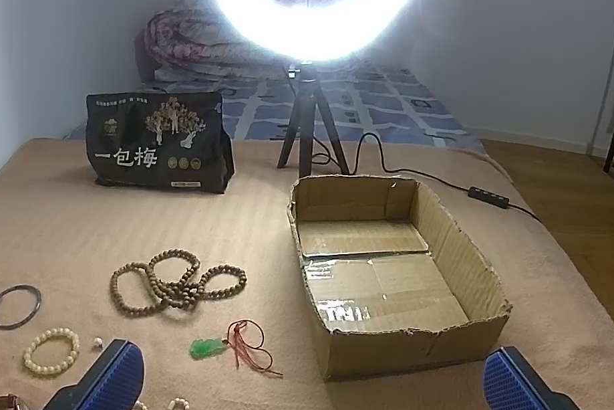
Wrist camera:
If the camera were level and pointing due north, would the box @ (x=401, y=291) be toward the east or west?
East
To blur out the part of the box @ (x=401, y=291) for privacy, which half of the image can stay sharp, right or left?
Left
